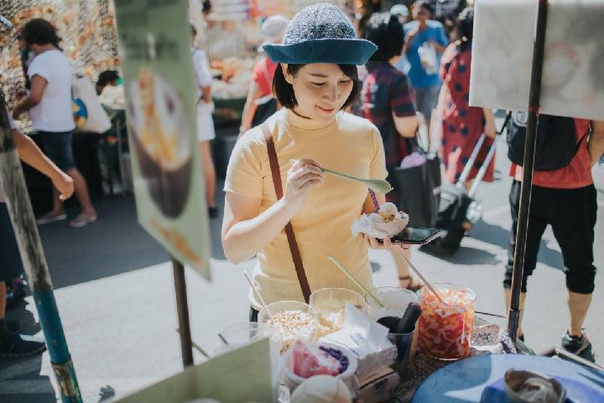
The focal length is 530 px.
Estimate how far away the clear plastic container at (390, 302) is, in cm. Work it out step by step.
Edge pixels: (366, 306), (419, 299)
Real span ≈ 14.2 cm
Apparent span = sqrt((419 - 366)^2 + (306 - 299)^2) = 53 px
Distance from the camera = focal length * real span / apparent span = 530 * 14.2 / 53 = 142.0 cm
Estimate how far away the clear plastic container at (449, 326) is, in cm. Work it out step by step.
Edge pixels: (447, 283), (447, 360)
Real span ≈ 19.9 cm
Apparent span = 360 - 283 = 77 px
Distance from the camera = focal length * real span / apparent span = 530 * 19.9 / 77 = 137.0 cm
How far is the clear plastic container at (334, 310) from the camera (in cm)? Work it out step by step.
Edge pixels: (308, 304), (364, 304)
Real span ≈ 15.0 cm
Apparent span = 364 - 308 = 56 px
Distance from the camera = focal length * real span / apparent span = 530 * 15.0 / 56 = 142.0 cm
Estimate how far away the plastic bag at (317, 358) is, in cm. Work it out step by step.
Edge pixels: (291, 364), (340, 364)
Real span ≈ 10.3 cm
Apparent span = 340 - 291 = 49 px
Distance from the camera = focal length * real span / apparent span = 530 * 10.3 / 49 = 111.4 cm
